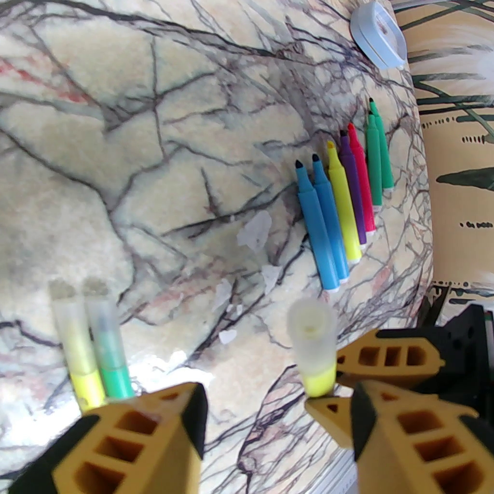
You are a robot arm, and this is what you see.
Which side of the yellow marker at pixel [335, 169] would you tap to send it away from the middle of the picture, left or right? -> left
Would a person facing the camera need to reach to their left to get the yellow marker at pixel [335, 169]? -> yes
